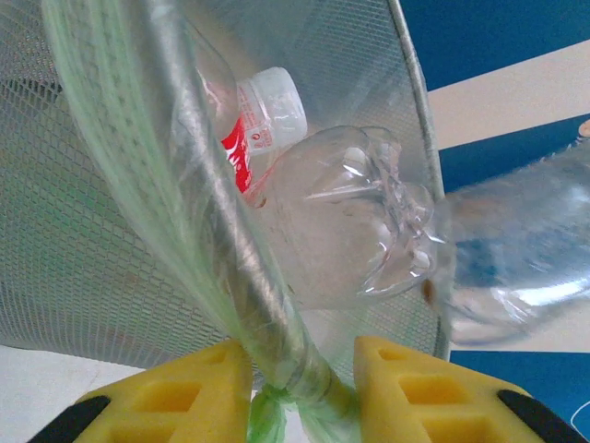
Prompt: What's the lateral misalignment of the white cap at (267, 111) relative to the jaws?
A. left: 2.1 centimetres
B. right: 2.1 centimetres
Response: A

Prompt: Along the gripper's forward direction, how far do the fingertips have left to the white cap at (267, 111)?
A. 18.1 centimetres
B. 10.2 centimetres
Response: A

